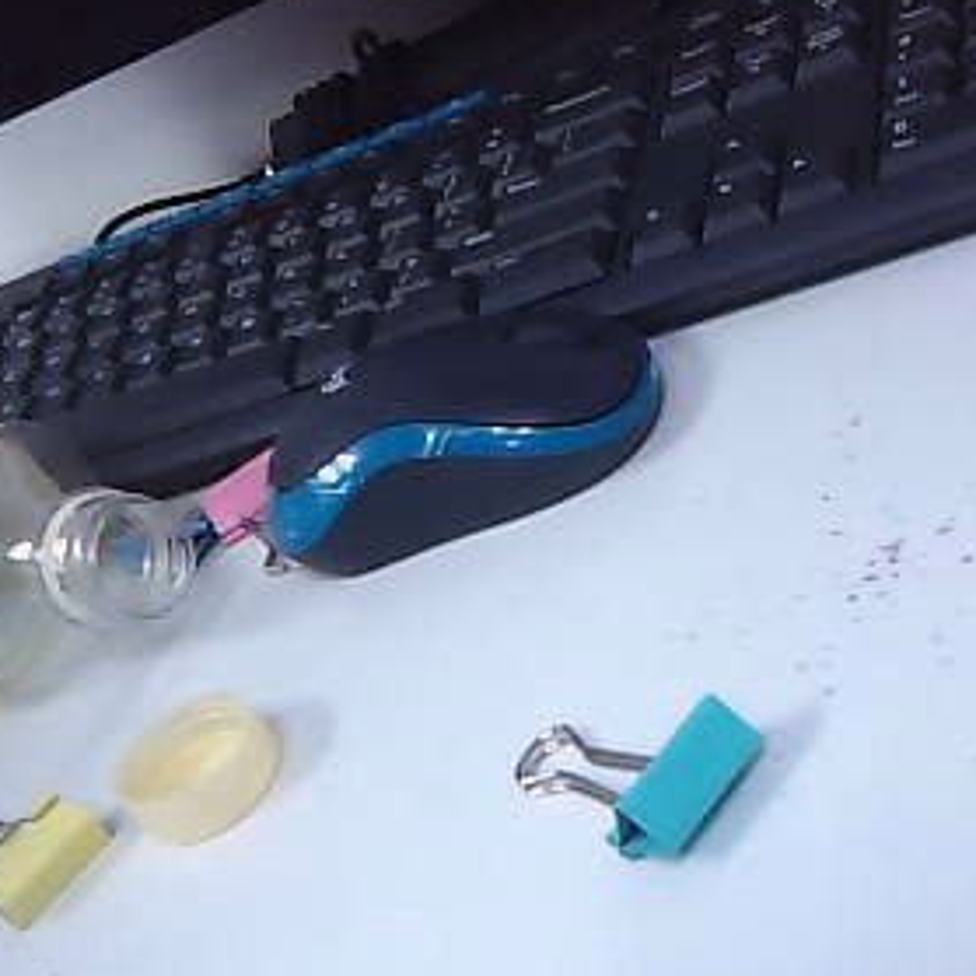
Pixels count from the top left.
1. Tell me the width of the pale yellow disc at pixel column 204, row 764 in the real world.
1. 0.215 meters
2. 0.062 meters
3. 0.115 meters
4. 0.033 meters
4.
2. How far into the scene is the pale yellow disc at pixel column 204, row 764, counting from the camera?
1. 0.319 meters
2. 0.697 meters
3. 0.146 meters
1.
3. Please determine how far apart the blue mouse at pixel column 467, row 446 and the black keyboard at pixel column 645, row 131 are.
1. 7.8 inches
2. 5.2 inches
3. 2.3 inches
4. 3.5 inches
2.
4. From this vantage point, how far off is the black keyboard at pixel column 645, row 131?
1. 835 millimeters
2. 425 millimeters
2.
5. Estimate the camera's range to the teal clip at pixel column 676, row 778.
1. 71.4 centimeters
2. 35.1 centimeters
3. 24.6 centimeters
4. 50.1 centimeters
3.
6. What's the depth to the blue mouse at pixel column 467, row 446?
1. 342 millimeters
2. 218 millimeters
1.
